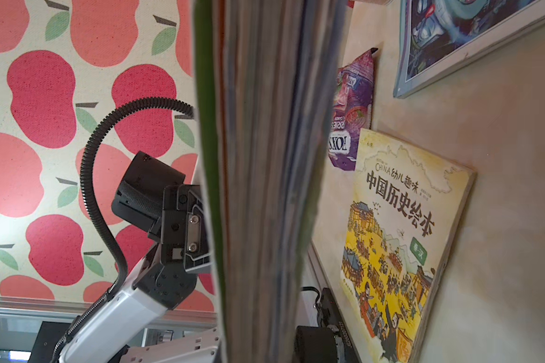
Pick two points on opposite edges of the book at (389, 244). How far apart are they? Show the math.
True size ≈ 25.8 cm
Endpoints: (358, 352), (419, 147)
Apparent size = √((419 − 358)² + (352 − 147)²) = 214 px
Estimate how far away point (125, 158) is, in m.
0.695
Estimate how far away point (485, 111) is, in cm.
24.1
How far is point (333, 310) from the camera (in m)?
0.486
